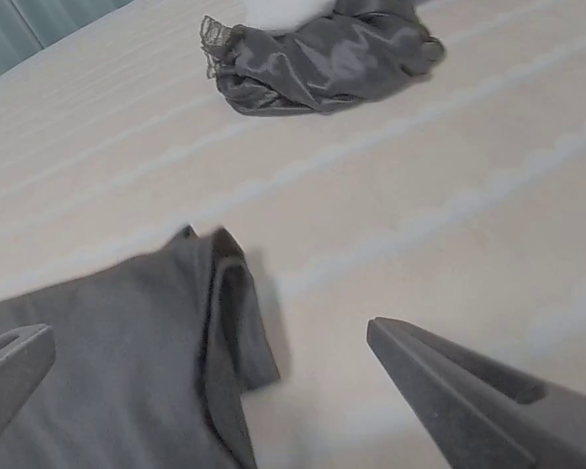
Q: Which is farther out, the spot at pixel 22,8 or the spot at pixel 255,283?
A: The spot at pixel 22,8.
Q: From where the camera is, is the spot at pixel 165,216 the more distant one compared to the spot at pixel 273,303? True or false?
A: True.
Q: Depth estimate for the spot at pixel 506,239, please.
A: Around 173 mm.
Q: Order the spot at pixel 230,349 and the spot at pixel 371,170 by distance to the camera: which is closest?
A: The spot at pixel 230,349.
